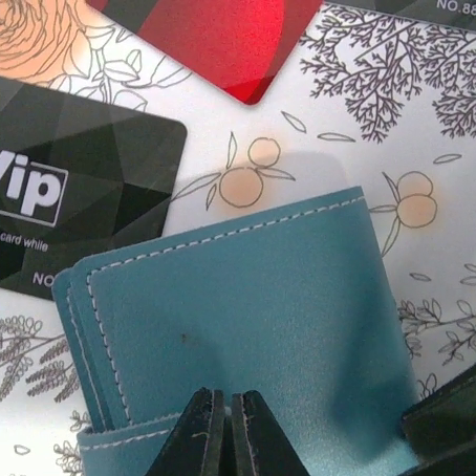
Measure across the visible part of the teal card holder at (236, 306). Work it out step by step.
True span ≈ 7.8 cm
Opposite edges: (90, 413), (401, 335)
Apparent span = √((401 − 90)² + (413 − 335)²) = 321 px
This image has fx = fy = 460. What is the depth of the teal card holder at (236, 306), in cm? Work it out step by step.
Distance from the camera = focal length × true span ÷ apparent span = 460 × 7.8 ÷ 321 = 11.2 cm
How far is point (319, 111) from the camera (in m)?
0.120
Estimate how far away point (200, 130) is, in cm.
11.9
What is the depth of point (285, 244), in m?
0.105
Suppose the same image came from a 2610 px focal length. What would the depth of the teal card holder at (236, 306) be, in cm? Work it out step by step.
Distance from the camera = focal length × true span ÷ apparent span = 2610 × 7.8 ÷ 321 = 63.4 cm
